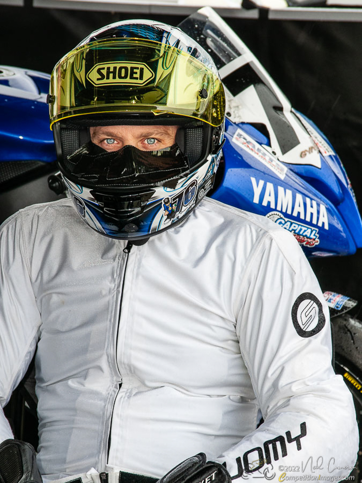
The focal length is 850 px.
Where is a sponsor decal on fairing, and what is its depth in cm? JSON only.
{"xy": [289, 202], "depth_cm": 153.3}
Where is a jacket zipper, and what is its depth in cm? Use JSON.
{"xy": [122, 287], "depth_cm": 135.4}
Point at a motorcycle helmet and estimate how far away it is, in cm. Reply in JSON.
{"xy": [136, 99], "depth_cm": 133.8}
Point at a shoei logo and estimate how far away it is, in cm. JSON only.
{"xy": [120, 73], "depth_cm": 134.3}
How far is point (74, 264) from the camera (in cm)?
140.7
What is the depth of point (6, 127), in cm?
159.8
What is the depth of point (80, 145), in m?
1.445
